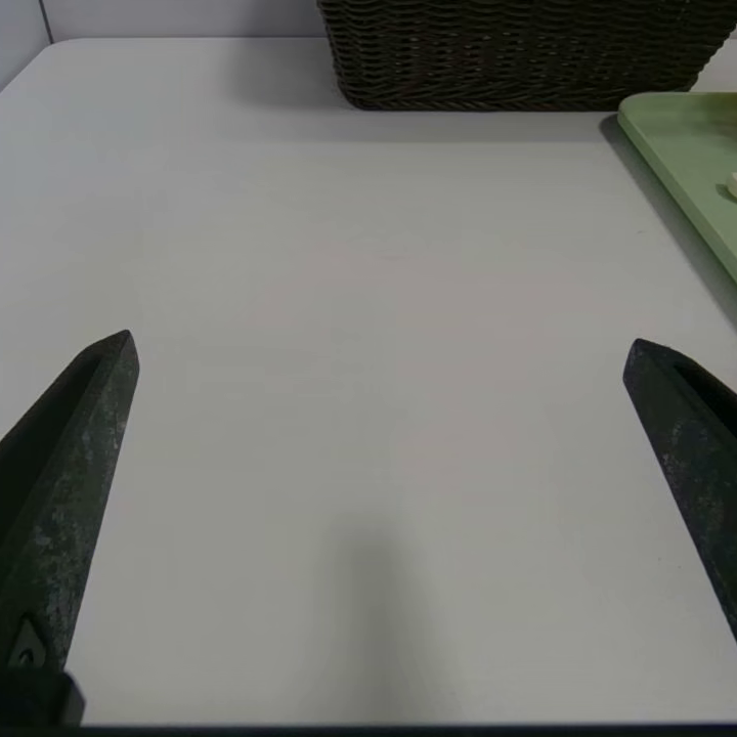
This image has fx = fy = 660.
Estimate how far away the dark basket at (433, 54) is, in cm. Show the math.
True size ≈ 23.8 cm
Edge pixels: (334, 55), (711, 55)
Size in pixels = 711 − 334 = 377 px
Depth = focal length × true size / size in pixels = 660 × 23.8 / 377 = 41.7 cm
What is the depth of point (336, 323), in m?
0.280
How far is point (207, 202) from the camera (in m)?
0.359
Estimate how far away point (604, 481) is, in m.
0.218
